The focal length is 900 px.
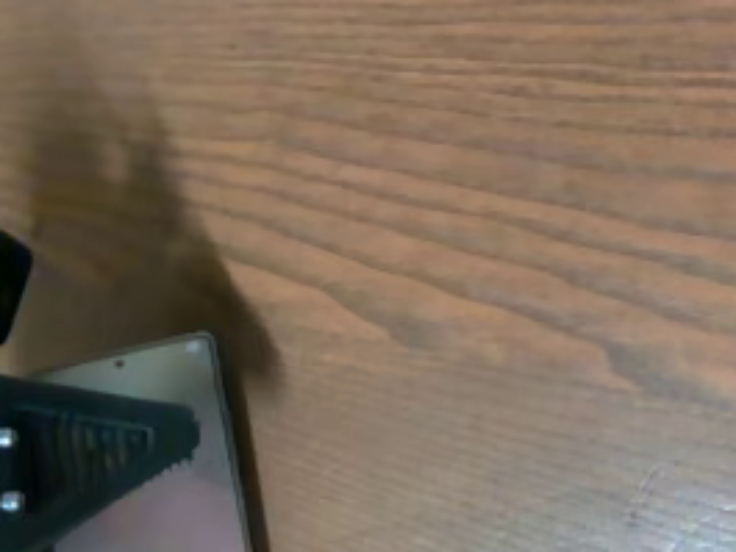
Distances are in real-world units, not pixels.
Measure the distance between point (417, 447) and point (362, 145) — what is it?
11.0 centimetres

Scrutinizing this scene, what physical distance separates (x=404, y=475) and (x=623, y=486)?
7.9 cm

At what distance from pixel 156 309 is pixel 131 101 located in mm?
99

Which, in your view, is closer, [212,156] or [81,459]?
[81,459]

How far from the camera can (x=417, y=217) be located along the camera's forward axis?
0.31m

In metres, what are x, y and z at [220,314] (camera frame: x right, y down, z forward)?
(-0.059, 0.016, 0.370)

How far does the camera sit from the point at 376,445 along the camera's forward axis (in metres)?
0.32

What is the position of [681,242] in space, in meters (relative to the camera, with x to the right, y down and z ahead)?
(0.089, -0.009, 0.253)

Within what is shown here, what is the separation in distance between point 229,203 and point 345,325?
0.266ft

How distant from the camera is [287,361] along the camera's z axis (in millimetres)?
345

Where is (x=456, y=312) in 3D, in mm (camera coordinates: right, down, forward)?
(30, 12, 299)

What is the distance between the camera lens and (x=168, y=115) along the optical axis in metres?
0.40

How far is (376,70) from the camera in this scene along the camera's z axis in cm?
32.9

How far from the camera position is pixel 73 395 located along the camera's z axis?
0.31 meters

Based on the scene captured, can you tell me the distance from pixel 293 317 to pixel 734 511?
6.82 inches

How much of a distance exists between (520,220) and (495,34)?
0.209 ft

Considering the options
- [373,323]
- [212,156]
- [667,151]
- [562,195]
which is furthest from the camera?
[212,156]

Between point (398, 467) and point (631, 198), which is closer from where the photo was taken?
point (631, 198)

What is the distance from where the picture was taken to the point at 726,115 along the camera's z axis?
0.25 m

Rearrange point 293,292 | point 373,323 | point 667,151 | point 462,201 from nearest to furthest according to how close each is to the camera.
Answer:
point 667,151 → point 462,201 → point 373,323 → point 293,292

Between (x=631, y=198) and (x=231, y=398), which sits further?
(x=231, y=398)

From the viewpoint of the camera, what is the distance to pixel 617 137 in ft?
0.88

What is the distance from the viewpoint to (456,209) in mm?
302
